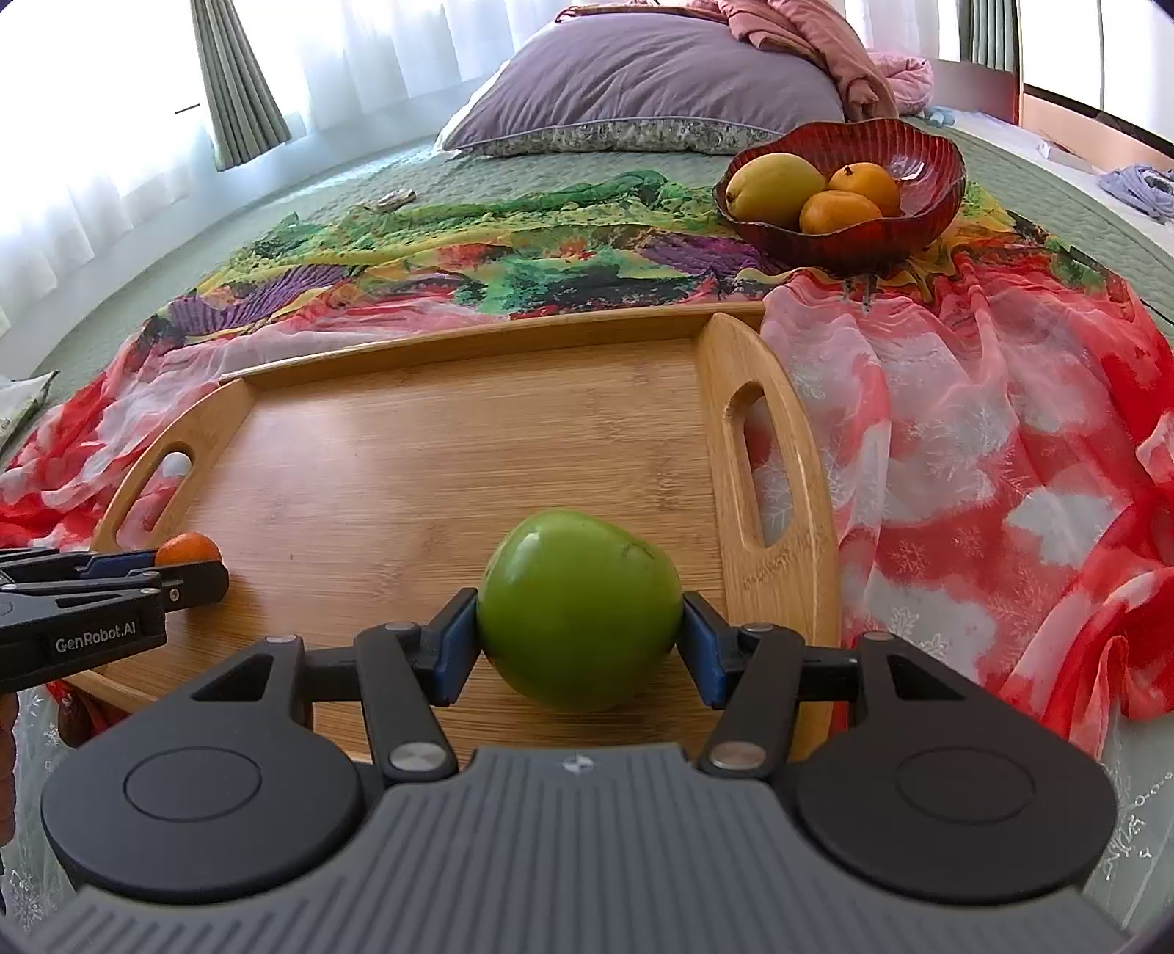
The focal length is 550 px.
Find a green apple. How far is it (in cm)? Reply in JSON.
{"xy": [580, 610], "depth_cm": 11.3}
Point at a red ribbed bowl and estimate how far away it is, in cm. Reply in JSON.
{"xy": [844, 250], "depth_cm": 32.6}
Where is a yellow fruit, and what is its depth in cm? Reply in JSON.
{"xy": [778, 188], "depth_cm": 36.4}
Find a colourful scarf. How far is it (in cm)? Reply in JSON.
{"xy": [991, 441], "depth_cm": 20.1}
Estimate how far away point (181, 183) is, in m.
1.097
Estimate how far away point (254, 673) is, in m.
0.074
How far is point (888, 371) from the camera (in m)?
0.251
